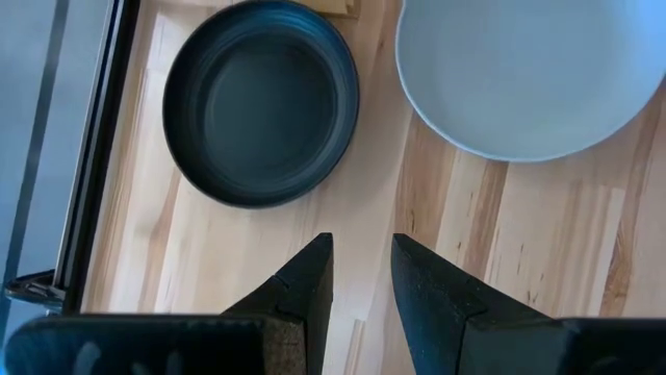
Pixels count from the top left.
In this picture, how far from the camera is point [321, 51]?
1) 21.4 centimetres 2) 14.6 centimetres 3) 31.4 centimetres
3
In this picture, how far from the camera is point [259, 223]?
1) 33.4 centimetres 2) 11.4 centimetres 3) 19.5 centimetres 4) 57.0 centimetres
1
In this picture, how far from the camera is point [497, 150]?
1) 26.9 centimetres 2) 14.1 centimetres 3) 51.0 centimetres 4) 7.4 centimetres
1
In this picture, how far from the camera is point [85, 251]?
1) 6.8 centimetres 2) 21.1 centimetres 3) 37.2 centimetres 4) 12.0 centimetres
3
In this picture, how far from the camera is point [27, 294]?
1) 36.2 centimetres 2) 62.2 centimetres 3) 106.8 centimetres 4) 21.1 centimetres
1
